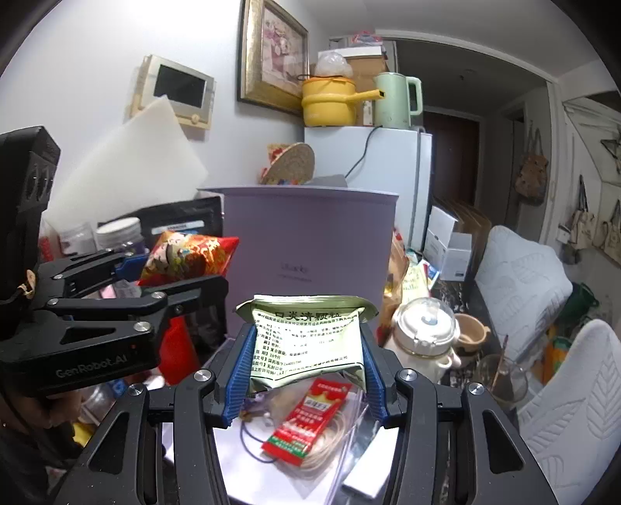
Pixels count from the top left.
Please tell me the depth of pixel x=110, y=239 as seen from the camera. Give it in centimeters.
about 19 cm
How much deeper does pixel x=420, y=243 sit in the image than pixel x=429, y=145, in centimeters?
about 15 cm
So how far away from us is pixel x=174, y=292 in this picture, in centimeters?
about 11 cm
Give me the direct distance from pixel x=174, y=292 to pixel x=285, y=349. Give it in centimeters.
about 7 cm
